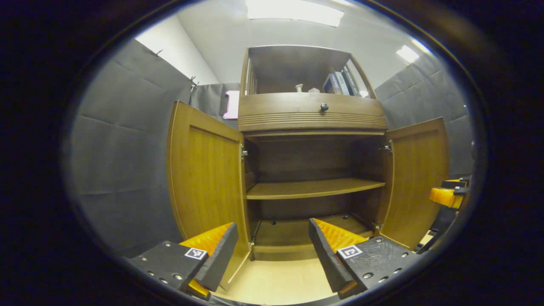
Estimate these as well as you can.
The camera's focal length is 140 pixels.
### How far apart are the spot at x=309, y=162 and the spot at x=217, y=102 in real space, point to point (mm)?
1033 millimetres

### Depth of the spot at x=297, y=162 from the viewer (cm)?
74.9 centimetres

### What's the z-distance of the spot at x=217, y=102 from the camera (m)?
1.139 metres

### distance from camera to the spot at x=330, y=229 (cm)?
10.8 centimetres

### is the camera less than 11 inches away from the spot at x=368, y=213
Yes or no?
No

